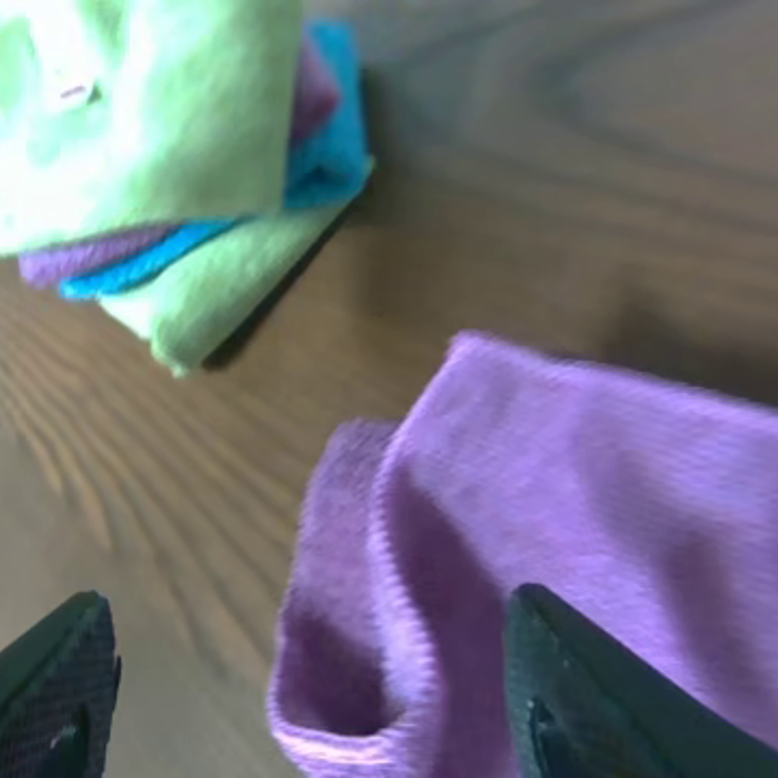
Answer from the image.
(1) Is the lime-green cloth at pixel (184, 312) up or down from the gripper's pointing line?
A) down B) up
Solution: A
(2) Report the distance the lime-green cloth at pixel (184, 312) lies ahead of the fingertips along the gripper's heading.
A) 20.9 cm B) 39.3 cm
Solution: A
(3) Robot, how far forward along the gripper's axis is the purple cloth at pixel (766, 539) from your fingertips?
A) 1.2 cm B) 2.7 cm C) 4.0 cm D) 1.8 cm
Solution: C
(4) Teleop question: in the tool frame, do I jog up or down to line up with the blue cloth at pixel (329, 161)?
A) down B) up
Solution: B
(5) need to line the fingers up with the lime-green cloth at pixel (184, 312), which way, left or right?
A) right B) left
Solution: B
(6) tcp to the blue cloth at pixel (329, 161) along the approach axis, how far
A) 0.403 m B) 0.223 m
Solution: B
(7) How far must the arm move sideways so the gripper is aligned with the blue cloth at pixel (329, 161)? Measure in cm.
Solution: Right: 1.2 cm.
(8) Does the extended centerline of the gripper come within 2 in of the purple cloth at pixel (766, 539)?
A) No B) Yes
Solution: A
